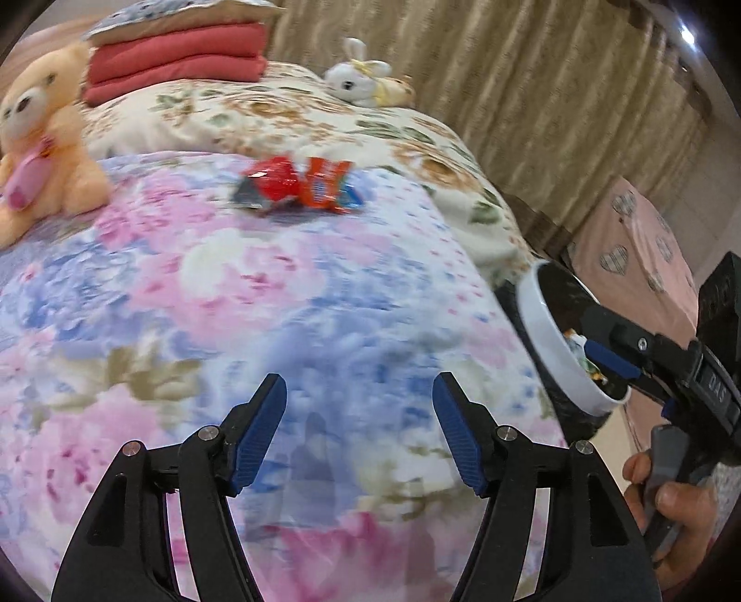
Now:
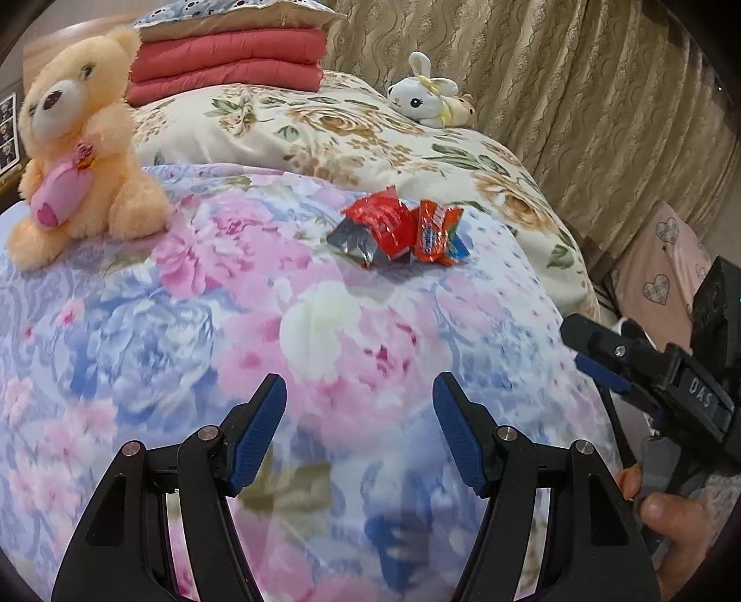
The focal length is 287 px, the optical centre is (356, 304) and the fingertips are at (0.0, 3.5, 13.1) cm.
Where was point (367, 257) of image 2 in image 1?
[258, 207]
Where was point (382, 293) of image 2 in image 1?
[269, 234]
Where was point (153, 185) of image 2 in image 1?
[98, 168]
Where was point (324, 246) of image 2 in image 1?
[229, 204]
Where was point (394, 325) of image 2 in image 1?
[274, 257]
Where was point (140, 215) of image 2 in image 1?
[86, 191]
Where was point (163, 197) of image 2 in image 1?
[105, 177]
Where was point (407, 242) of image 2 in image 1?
[295, 193]
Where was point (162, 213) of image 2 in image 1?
[104, 190]
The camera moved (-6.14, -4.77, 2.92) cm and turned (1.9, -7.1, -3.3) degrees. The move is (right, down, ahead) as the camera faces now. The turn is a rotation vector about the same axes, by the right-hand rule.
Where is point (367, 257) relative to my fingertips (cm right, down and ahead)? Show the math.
In image 1: (258, 207)
Lens distortion: too large to triangulate
Depth by eye ≈ 23.0 cm
Right of the camera = (x - centre x) × depth / focal length = (367 - 356) × 23.0 / 287 = 0.9 cm
Down from the camera = (y - centre y) × depth / focal length = (257 - 304) × 23.0 / 287 = -3.8 cm
Offset = (right, down, depth) - fingertips = (0.9, -3.8, 23.0) - (0.0, 3.5, 13.1) = (0.9, -7.3, 9.9) cm
Between the fingers? no
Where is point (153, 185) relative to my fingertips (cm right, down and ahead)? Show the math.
In image 1: (98, 168)
Lens distortion: too large to triangulate
Depth by eye ≈ 18.8 cm
Right of the camera ≈ -17.8 cm
Down from the camera ≈ -10.4 cm
Offset = (right, down, depth) - fingertips = (-17.8, -10.4, 18.8) - (0.0, 3.5, 13.1) = (-17.8, -13.9, 5.7) cm
Between the fingers? no
